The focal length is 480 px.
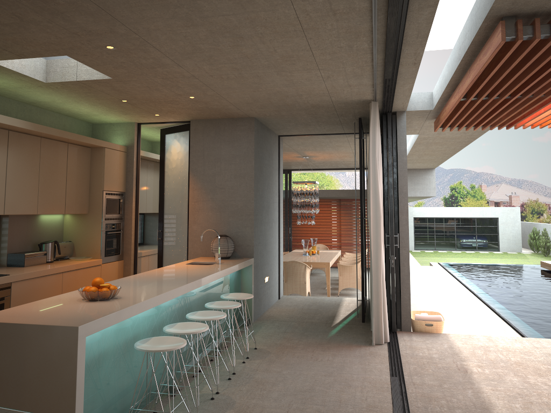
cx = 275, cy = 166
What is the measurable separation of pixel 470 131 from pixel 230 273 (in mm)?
5072

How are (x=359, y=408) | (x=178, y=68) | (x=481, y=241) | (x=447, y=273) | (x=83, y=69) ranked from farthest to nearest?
1. (x=481, y=241)
2. (x=447, y=273)
3. (x=83, y=69)
4. (x=178, y=68)
5. (x=359, y=408)

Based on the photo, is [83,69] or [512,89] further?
[83,69]

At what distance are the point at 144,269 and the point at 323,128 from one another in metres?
3.79

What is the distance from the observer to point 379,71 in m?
4.71

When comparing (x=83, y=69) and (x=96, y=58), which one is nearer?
(x=96, y=58)

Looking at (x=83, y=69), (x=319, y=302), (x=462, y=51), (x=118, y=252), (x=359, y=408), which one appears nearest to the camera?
(x=359, y=408)

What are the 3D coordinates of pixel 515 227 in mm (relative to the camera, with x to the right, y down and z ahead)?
(14858, 3758, 29472)

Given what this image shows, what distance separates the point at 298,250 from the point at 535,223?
22916 mm

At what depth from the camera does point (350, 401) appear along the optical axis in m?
3.96

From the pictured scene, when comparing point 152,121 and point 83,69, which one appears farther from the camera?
point 152,121

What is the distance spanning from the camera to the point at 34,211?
5.69m

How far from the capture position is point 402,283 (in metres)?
6.37

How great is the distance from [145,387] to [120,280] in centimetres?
108

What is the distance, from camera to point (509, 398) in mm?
4074

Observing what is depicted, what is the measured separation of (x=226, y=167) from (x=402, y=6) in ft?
14.2

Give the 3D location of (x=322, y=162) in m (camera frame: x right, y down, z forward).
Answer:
(1.34, -0.11, 13.74)

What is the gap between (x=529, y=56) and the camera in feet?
12.3

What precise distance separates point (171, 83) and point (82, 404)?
10.7 feet

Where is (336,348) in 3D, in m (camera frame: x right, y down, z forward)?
(0.70, 2.09, 5.48)

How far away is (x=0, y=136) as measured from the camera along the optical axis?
5198 mm

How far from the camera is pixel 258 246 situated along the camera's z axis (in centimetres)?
707

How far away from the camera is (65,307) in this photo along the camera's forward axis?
11.0ft
